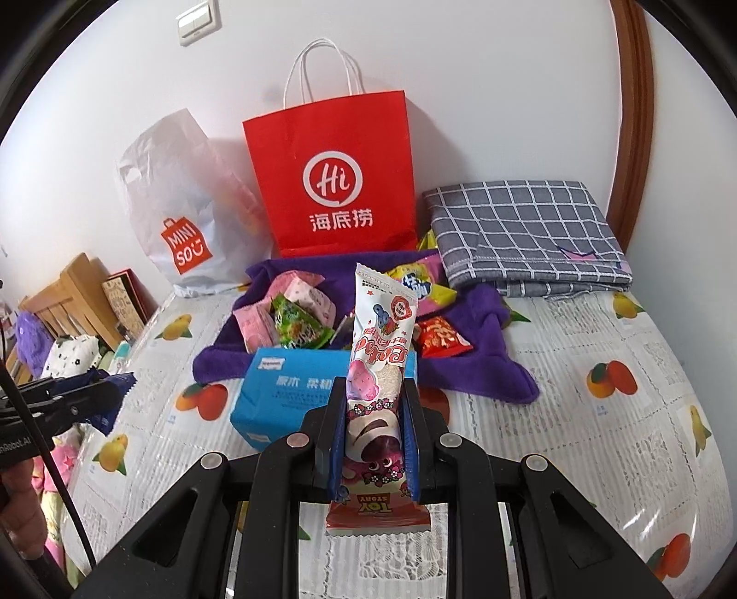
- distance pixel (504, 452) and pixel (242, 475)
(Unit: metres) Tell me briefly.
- The vector from pixel (504, 452) to pixel (242, 475) has a length of 0.224 m.
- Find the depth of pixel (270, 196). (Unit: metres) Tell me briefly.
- In camera coordinates, pixel (270, 196) has a depth of 0.374 m.
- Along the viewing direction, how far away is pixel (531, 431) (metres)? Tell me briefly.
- Along the camera's viewing axis, pixel (531, 431) is 0.219 m out.
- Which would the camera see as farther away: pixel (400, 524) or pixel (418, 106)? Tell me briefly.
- When pixel (400, 524) and pixel (418, 106) are compared by camera distance, the farther is pixel (418, 106).
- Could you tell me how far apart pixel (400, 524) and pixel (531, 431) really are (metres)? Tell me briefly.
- The estimated distance from pixel (531, 431) to pixel (400, 524) is 0.198 m.
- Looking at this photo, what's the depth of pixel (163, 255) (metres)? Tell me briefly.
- Pixel (163, 255) sits 0.401 m from the camera.
